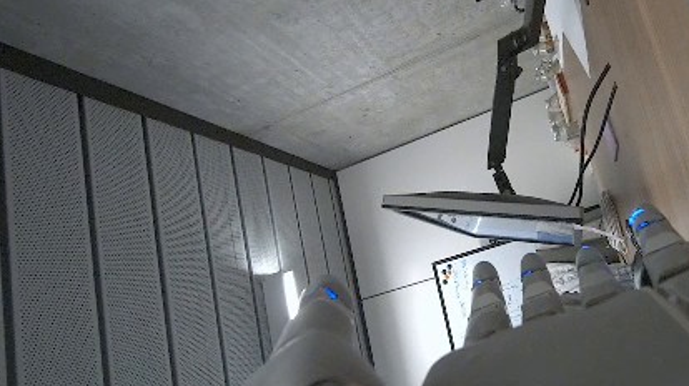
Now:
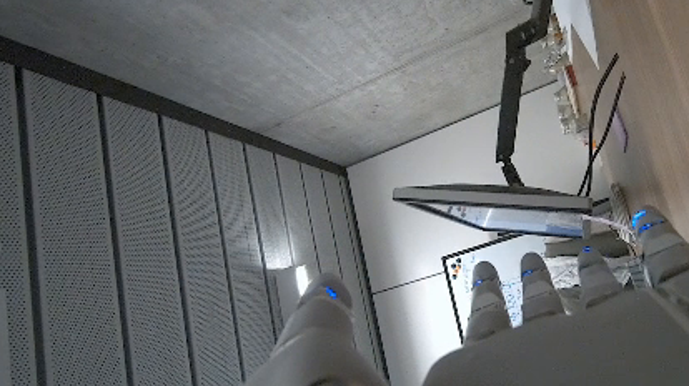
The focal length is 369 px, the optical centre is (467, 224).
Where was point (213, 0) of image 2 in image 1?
[201, 1]
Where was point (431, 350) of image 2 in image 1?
[421, 355]
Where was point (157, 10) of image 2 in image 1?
[141, 10]
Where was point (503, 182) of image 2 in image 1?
[494, 189]
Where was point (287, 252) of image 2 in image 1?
[274, 257]
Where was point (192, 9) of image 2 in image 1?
[178, 9]
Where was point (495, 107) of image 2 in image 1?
[486, 113]
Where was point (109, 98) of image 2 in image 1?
[90, 99]
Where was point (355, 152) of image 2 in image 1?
[345, 156]
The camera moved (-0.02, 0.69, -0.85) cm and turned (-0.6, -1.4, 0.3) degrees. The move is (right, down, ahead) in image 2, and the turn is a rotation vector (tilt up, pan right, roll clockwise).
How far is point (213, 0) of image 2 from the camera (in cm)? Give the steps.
In image 1: (201, 1)
Lens distortion: small, but non-square pixels can throw off triangulation
Depth ≈ 117.7 cm
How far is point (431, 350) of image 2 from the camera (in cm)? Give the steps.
In image 1: (421, 355)
Lens distortion: small, but non-square pixels can throw off triangulation
Depth ≈ 237.5 cm
